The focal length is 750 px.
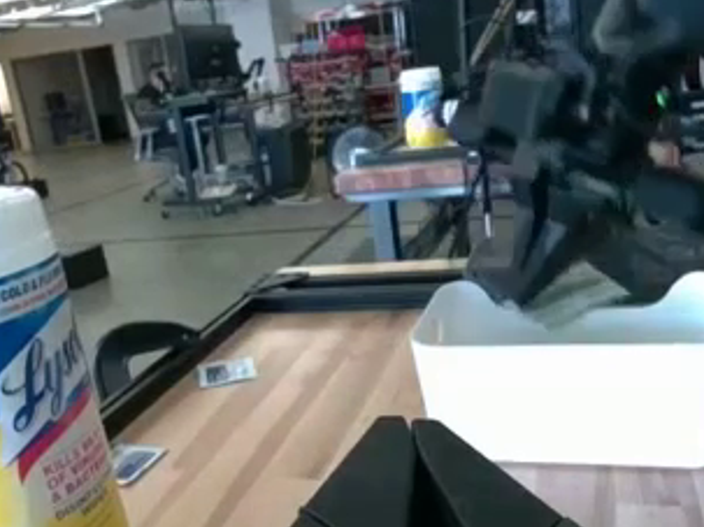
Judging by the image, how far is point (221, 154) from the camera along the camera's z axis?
4.981 m

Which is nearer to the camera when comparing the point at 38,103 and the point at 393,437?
the point at 393,437

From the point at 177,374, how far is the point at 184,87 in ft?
15.014

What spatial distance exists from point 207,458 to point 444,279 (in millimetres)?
371

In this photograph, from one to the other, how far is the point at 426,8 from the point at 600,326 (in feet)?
9.829

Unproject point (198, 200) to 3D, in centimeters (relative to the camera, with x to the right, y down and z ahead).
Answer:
(-99.6, -40.0, 495.3)

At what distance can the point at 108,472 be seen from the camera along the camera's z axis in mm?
382

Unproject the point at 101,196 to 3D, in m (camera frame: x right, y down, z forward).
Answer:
(-1.746, -0.462, 5.293)

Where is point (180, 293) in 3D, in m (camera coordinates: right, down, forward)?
(-0.753, 0.136, 3.304)

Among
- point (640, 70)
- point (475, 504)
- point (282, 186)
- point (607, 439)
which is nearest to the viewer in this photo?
point (475, 504)

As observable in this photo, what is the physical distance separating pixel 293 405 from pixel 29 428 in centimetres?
27.4

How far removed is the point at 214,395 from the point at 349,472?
1.827ft

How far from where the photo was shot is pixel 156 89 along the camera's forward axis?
505.1cm

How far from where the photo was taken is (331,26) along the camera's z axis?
4.964 metres

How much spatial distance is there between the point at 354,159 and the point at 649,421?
1595mm

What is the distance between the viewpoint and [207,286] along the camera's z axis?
333.1 centimetres

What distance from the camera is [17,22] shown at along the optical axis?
5018 millimetres

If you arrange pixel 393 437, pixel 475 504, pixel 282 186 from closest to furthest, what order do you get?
pixel 475 504 < pixel 393 437 < pixel 282 186

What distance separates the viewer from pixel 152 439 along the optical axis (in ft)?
1.830

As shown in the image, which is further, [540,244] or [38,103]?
[38,103]

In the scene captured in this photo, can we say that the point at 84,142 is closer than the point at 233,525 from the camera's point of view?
No

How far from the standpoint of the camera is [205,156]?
501.9 centimetres

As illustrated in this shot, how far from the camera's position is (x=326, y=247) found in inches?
147.06
